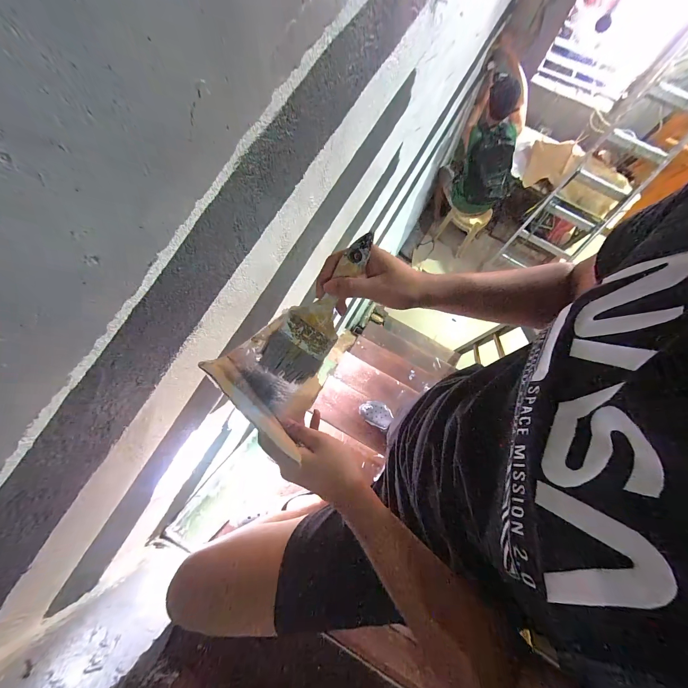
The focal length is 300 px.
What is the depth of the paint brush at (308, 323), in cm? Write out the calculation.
Edges: (369, 231), (281, 379)
Actual span parallel to the image plane ≈ 22.0 cm
Span in pixels = √((369 - 281)² + (379 - 231)²) = 172 px
Distance from the camera = focal length × actual span / span in pixels = 300 × 22.0 / 172 = 38.4 cm
